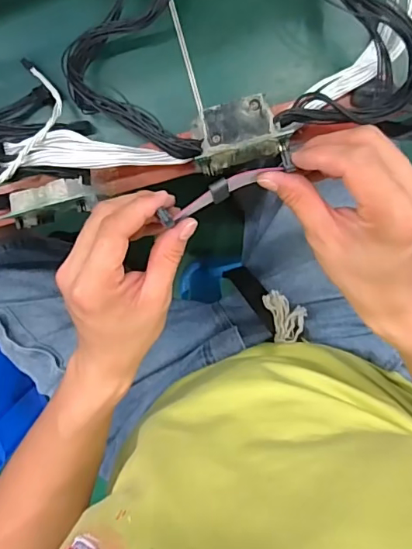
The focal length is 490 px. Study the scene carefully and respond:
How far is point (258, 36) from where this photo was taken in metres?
0.368

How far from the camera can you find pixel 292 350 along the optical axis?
19.43 inches

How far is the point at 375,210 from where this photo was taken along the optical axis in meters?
0.288

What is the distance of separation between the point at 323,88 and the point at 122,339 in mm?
231

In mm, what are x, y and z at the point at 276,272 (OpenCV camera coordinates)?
(77, -7, 578)

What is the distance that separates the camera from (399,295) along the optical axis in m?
0.329

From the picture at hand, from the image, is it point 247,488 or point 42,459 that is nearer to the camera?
point 247,488

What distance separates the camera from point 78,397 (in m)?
0.364

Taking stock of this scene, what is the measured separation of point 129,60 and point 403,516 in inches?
13.82

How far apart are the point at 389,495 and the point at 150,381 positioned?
326 mm

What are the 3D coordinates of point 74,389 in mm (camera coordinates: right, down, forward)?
(-100, 82, 367)

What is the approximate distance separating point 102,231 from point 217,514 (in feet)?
0.566

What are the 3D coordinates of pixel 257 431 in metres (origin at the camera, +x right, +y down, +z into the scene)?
(0.032, 0.106, 0.366)

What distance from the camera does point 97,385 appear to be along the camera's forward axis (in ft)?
1.169

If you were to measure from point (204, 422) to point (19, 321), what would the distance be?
0.338 m

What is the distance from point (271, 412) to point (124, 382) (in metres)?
0.111

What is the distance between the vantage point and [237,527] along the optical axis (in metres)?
0.275

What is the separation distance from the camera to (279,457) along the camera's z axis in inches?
13.06

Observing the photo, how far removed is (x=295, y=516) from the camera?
0.279 m
